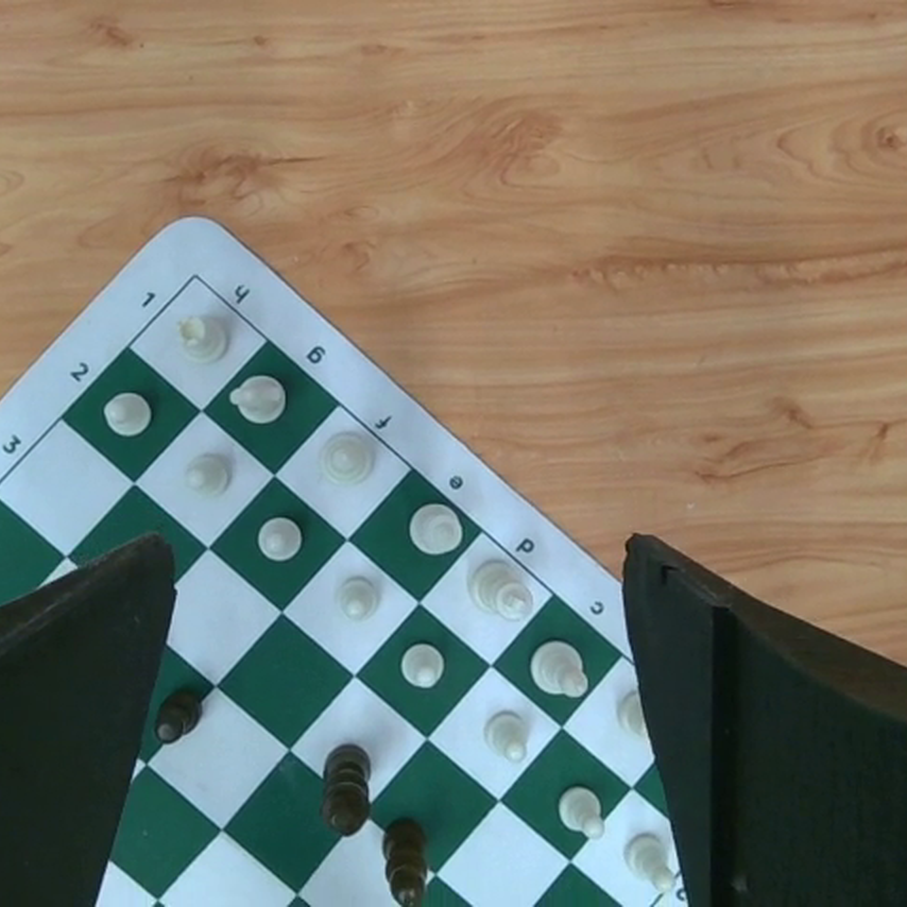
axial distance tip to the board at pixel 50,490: 10.4 centimetres
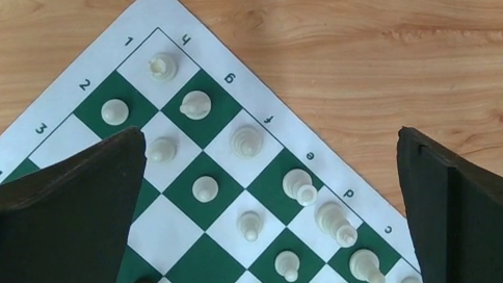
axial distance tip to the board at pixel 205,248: 2.1 centimetres
